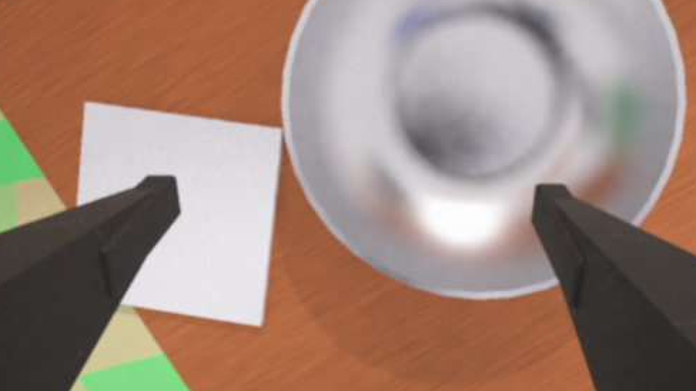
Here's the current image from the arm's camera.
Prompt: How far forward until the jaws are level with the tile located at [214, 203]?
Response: 4.7 inches

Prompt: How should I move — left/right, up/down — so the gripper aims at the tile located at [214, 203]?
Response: 3.3 inches to the left, 2.6 inches down

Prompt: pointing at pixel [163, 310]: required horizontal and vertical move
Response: 4.5 inches to the left, 4.9 inches down

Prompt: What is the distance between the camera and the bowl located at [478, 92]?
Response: 10.1 inches

